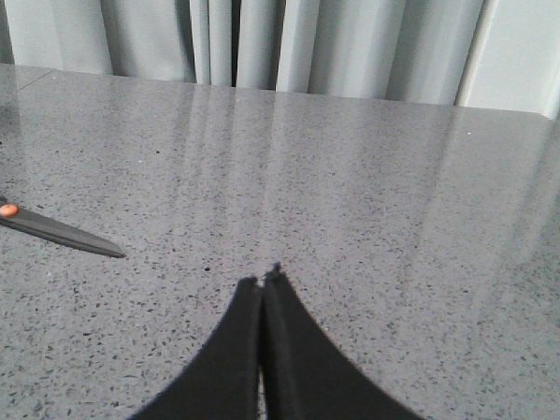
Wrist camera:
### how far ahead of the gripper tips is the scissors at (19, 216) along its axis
About 15.7 cm, forward only.

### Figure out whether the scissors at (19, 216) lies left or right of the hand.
It's left for the scissors at (19, 216).

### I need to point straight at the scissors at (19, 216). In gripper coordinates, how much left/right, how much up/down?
Shift 14.6 cm left and 4.4 cm down.

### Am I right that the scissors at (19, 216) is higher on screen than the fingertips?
Yes.

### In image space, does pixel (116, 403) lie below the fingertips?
Yes.

